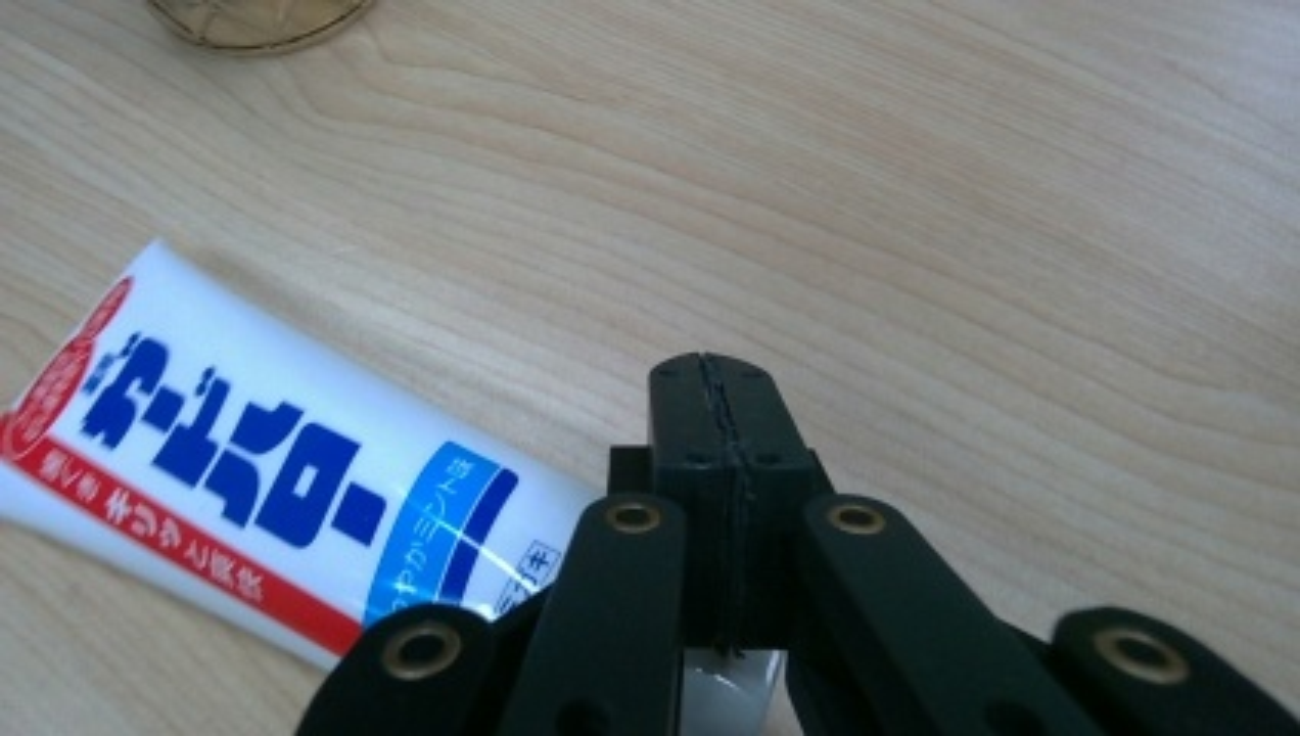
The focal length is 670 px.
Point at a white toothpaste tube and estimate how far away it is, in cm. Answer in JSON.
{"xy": [219, 458], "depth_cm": 12.0}
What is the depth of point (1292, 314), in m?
0.15
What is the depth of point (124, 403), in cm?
12.5
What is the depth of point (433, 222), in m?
0.16
